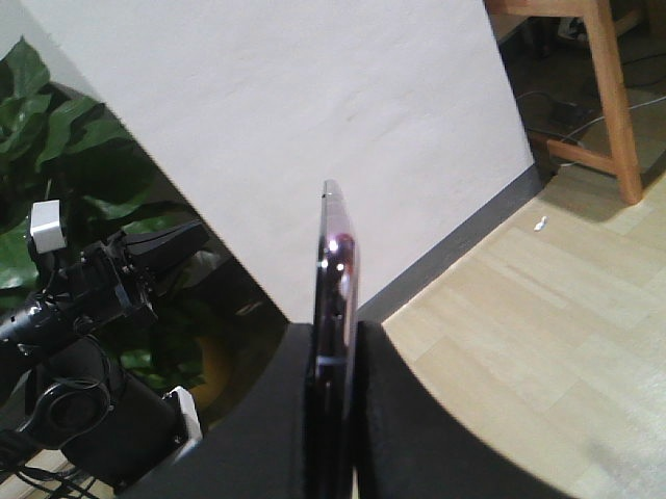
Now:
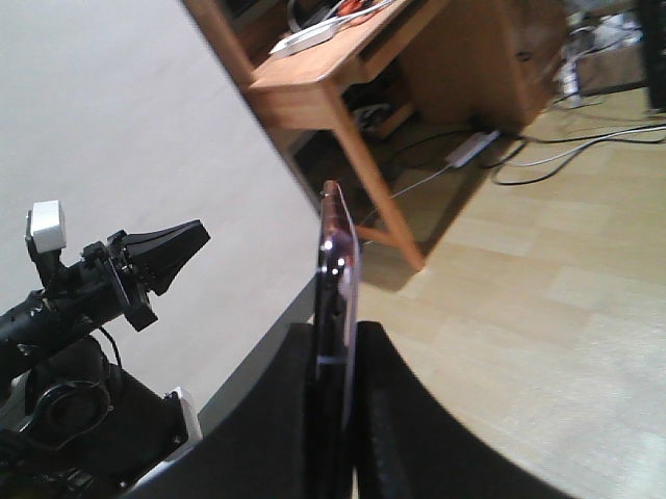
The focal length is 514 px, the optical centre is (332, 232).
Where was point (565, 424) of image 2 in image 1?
out of view
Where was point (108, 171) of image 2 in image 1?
[328, 36]
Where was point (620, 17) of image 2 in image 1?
out of view
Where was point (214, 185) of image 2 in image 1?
[425, 70]
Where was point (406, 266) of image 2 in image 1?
[616, 197]
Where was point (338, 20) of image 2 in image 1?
out of view
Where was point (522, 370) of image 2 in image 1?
out of view
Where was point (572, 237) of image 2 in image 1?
out of view
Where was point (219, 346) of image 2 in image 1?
[394, 246]
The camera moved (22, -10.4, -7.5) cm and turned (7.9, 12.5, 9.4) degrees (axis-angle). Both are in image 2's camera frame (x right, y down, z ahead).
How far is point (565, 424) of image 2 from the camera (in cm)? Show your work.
In image 1: out of view, so can't triangulate
Depth ≈ 114.8 cm
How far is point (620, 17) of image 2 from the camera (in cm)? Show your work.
In image 1: out of view, so can't triangulate
Depth ≈ 183.3 cm
